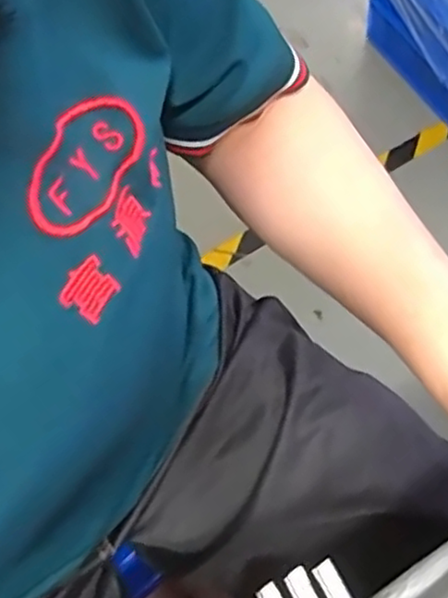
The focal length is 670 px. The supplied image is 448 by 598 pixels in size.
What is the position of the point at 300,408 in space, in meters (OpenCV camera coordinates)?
(0.050, 0.068, 0.428)

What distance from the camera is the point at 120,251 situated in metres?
0.226

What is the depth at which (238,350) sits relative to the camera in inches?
17.82

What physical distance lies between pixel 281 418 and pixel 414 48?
94.8 centimetres

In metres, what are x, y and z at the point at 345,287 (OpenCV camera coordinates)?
(0.062, -0.006, 0.335)

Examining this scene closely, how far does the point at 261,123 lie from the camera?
337 mm

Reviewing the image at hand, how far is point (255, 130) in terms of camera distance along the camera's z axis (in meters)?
0.337

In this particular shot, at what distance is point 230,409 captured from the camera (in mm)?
440

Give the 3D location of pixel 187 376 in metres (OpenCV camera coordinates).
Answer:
(-0.021, 0.047, 0.432)

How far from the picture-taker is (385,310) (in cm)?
32.1

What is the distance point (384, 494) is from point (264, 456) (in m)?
0.078

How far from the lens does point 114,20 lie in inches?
8.29

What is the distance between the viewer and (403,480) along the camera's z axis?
40.7cm

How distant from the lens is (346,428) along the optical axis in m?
0.424
